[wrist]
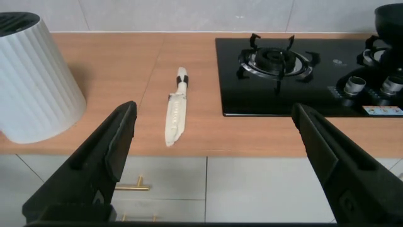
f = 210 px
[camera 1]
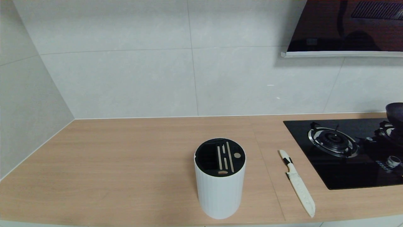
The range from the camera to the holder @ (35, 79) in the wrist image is 34.8 centimeters.
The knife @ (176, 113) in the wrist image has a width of 4.0 centimeters.
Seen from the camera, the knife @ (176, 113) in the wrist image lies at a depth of 43.5 centimeters.
